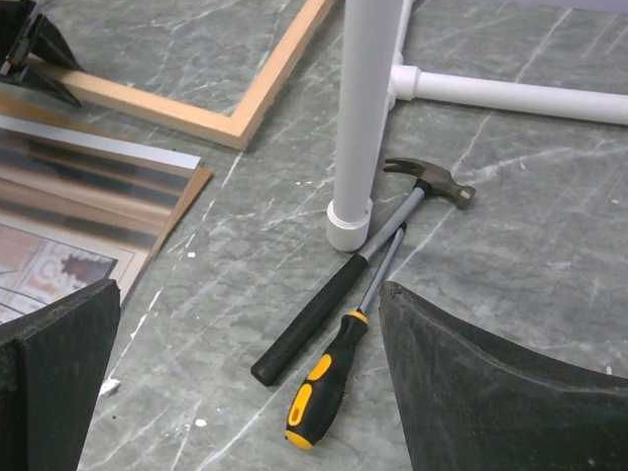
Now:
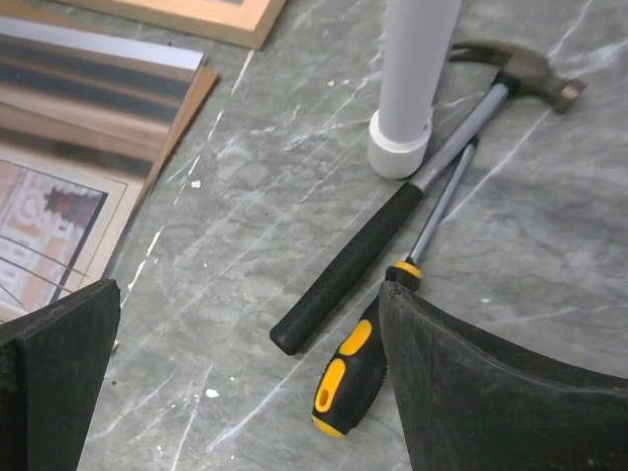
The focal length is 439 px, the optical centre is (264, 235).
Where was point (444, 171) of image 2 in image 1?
[382, 247]
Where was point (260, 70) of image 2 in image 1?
[244, 171]
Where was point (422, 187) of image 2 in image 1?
[367, 257]
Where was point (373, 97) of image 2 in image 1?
[329, 194]
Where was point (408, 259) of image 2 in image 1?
[358, 309]
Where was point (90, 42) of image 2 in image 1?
[108, 145]
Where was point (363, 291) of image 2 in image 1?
[324, 336]
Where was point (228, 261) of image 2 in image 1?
[217, 314]
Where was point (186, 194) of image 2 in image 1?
[183, 262]
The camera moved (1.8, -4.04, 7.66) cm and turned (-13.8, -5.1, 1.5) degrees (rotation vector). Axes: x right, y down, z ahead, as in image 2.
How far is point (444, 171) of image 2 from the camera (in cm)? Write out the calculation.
Match in image 1: (382, 247)
Lens distortion: small
With the camera's turn undone = (382, 247) rotated by (13.8, 5.1, -1.5) degrees = (428, 135)
Disparity in y = 135 - 171 = -36 px
Pixels from centre = 135 - 235 = -100 px
Depth = (focal length × move down - pixels from centre × move ahead) / disparity = (439 × (-4.04) - (-100) × 7.66) / (-36) = (-1773.56 - (-766)) / (-36) = -1007.56 / (-36) = 28.0 cm
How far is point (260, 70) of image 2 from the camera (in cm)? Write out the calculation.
Match in image 1: (244, 171)
Lens distortion: small
With the camera's turn undone = (244, 171) rotated by (13.8, 5.1, -1.5) degrees = (280, 57)
Disparity in x = 280 - 260 = 20 px
Pixels from centre = 280 - 264 = 16 px
Depth = (focal length × move right - pixels from centre × move ahead) / disparity = (439 × 1.8 - 16 × 7.66) / 20 = (790.2 - 122.56) / 20 = 667.64 / 20 = 33.4 cm
